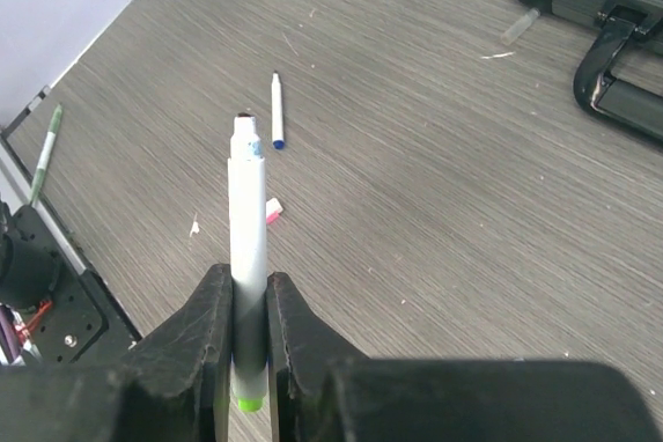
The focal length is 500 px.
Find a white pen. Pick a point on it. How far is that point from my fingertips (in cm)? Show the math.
Where the fingertips would meet: at (249, 282), depth ≈ 14.9 cm
White pen: at (247, 163), depth ≈ 11.9 cm
Ahead = object depth - fingertip depth = 11.9 - 14.9 = -3.0 cm
Right of the fingertips ≈ 0.0 cm
Down from the fingertips ≈ -3.2 cm
Total distance = √(ahead² + right² + down²) = √((-3.0)² + 0.0² + (-3.2)²) = 4.4 cm
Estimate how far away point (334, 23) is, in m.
0.482
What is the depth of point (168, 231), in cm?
47.1
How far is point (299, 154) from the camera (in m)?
0.443
